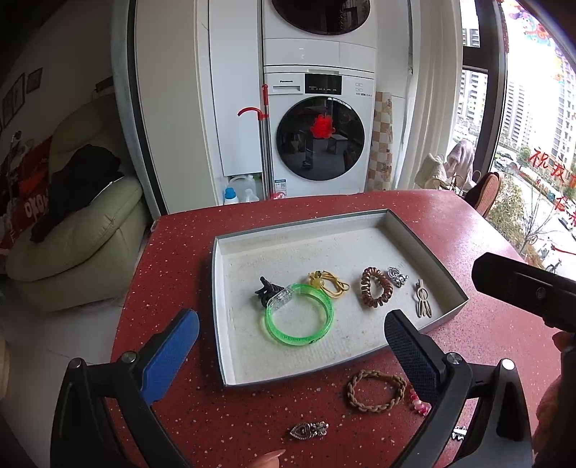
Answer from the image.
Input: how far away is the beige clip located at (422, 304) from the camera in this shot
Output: 24.2 cm
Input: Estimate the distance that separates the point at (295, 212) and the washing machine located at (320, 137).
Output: 87.0 cm
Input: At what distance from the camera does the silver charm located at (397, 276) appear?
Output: 27.7 cm
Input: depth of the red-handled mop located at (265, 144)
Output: 91.5 cm
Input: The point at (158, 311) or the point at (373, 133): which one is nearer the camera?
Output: the point at (158, 311)
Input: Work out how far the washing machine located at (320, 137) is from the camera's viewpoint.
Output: 109.4 cm
